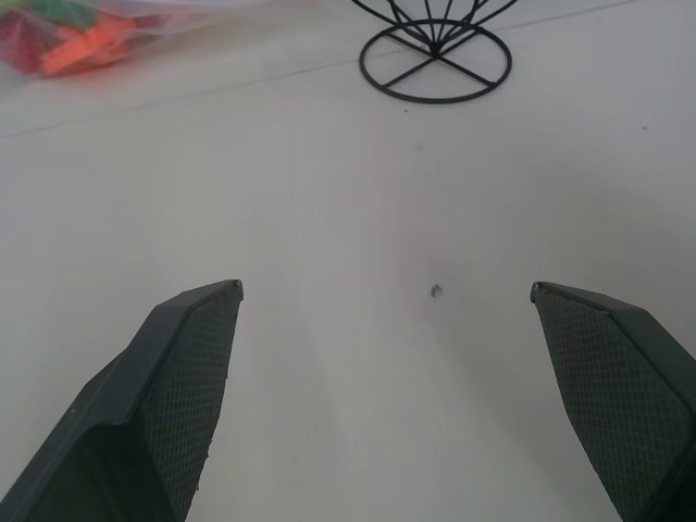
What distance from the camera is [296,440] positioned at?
18.3 cm

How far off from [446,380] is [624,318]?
0.415ft

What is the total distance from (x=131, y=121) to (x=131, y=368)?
1.102 ft

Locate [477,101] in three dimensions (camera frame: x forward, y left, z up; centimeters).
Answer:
(32.0, -9.8, 12.3)

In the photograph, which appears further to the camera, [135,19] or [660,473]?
[135,19]

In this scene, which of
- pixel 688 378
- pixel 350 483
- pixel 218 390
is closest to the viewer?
pixel 688 378

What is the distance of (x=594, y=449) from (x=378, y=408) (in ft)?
0.40

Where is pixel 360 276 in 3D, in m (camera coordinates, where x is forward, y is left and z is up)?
(0.234, -0.007, -0.007)

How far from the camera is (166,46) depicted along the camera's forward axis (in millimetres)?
399

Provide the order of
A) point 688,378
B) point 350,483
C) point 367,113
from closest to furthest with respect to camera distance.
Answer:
point 688,378
point 350,483
point 367,113

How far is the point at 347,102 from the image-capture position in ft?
1.09

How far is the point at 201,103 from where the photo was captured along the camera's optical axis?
34.3 centimetres

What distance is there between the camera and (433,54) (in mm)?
356

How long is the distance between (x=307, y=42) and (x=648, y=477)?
40.4 centimetres

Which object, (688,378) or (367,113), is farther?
(367,113)

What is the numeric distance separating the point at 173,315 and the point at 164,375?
0.043ft

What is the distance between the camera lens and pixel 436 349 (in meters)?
0.20

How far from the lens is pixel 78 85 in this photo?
14.68 inches

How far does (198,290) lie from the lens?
0.09 meters

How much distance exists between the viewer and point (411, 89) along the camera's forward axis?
0.34m

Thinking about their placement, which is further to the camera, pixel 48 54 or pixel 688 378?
pixel 48 54

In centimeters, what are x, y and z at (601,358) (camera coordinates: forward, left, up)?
(7.5, -4.5, -1.7)

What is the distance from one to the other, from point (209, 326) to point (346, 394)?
0.13 m
